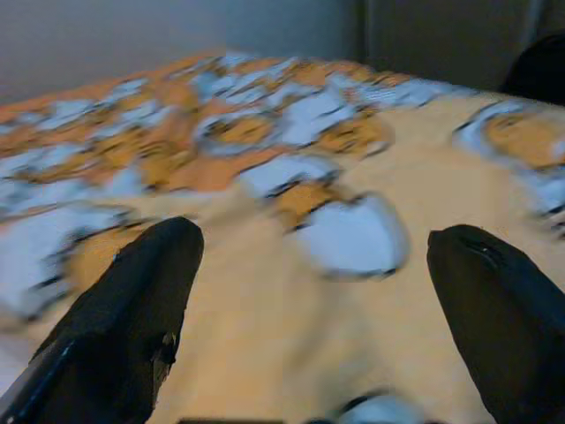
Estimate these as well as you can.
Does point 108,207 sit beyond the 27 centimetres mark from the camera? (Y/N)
Y.
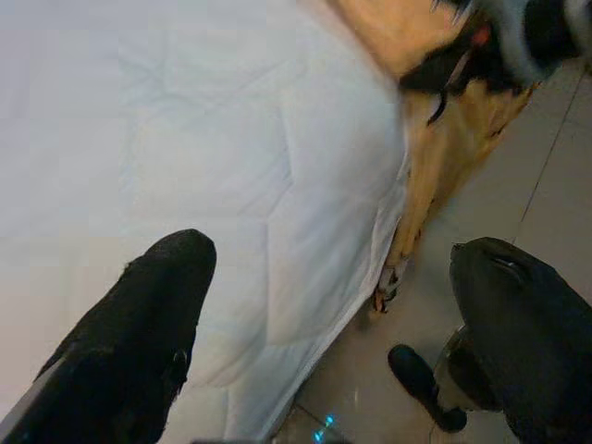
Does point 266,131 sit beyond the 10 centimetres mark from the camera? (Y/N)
Y.
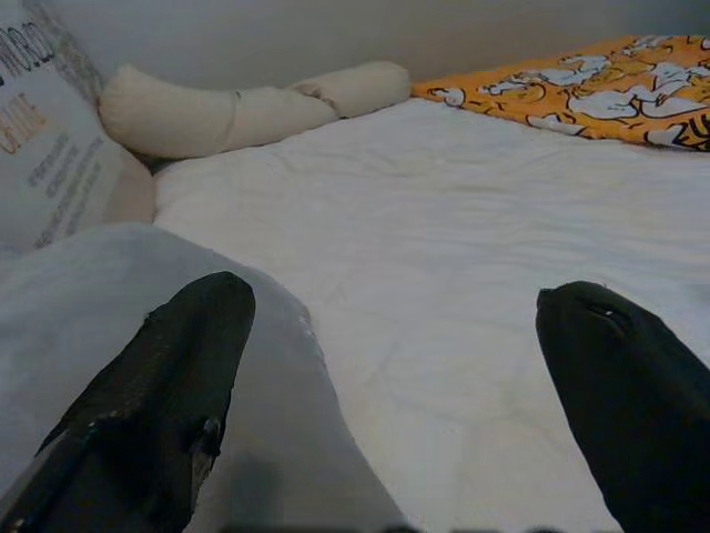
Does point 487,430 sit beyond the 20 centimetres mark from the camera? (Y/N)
Y.
